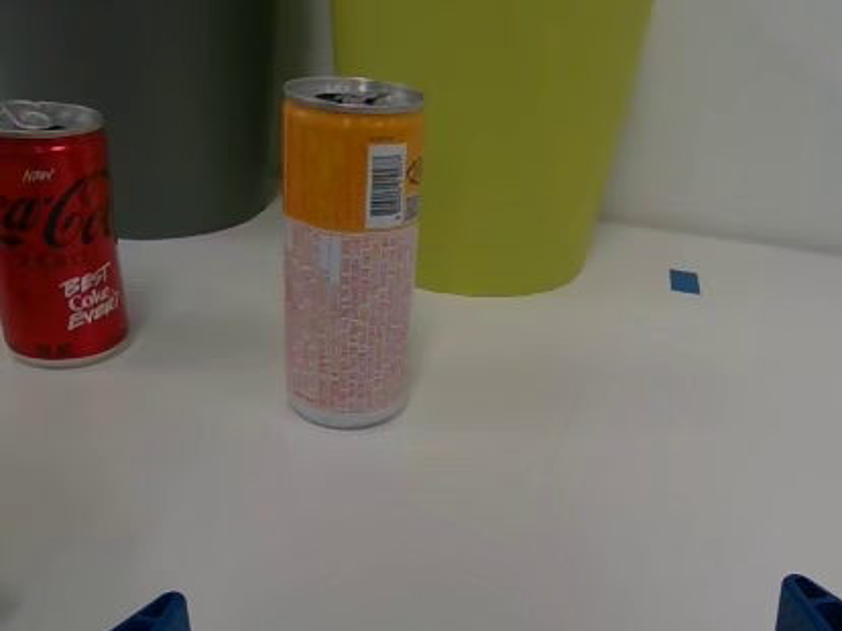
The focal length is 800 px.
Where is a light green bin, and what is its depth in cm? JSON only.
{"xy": [499, 51], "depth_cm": 39.5}
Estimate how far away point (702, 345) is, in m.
0.446
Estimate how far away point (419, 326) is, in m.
0.427
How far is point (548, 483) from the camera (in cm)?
31.9
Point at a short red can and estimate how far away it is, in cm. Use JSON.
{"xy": [57, 235], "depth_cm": 32.4}
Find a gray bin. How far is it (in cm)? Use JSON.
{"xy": [133, 11], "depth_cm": 42.0}
